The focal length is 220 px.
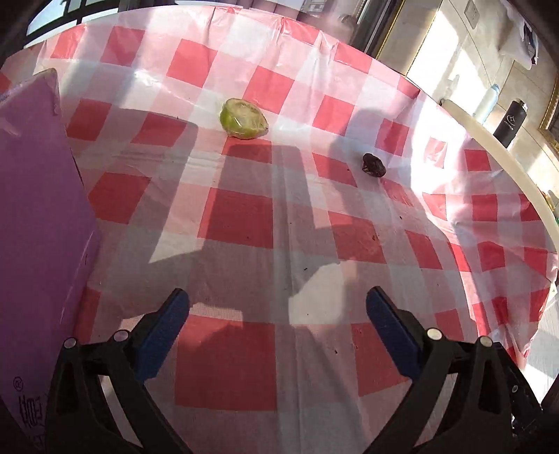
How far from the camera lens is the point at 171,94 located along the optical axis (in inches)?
8.36

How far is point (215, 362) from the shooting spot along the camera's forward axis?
100 mm

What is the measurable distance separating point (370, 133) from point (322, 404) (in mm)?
358

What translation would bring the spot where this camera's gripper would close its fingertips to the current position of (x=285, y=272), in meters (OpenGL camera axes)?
(0.006, 0.005, -0.022)

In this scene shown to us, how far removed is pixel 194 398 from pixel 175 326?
4.5 cm

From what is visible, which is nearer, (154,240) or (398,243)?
(154,240)

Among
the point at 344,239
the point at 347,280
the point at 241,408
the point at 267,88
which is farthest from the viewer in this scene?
the point at 267,88

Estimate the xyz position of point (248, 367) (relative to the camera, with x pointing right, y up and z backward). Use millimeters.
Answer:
(-17, -78, -104)

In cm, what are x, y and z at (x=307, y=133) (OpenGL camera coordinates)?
(4.3, 14.3, -29.6)

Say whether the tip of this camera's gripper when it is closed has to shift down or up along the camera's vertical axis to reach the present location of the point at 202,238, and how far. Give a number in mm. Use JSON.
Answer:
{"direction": "up", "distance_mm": 29}

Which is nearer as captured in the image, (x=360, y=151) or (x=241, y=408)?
(x=241, y=408)

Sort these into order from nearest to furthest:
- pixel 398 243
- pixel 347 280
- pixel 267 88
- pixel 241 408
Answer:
pixel 241 408 → pixel 347 280 → pixel 398 243 → pixel 267 88

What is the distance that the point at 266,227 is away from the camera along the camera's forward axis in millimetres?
173

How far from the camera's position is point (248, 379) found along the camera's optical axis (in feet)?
0.325

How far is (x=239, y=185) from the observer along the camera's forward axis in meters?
0.195

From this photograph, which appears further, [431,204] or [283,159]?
[431,204]

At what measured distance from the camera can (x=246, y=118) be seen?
8.90 inches

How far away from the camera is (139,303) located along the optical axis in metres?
0.105

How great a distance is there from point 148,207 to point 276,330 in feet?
0.434

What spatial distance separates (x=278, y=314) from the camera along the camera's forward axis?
130 mm

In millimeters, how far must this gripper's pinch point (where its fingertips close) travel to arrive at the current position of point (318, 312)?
36

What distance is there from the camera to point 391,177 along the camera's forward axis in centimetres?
32.1

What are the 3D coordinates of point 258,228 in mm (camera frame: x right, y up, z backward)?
(-16, 1, -169)

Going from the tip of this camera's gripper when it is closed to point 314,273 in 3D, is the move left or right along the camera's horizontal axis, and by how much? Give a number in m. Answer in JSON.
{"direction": "right", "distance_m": 0.027}

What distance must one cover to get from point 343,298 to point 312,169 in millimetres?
160

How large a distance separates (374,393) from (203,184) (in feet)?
0.714

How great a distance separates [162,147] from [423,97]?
15.82 inches
